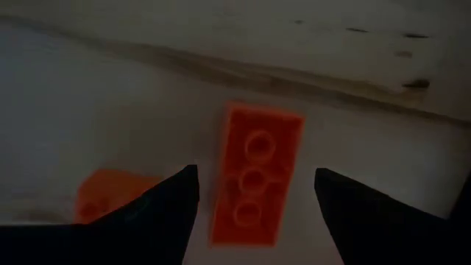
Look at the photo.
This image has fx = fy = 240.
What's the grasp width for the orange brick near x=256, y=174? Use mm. 31
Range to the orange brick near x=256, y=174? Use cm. 10.2
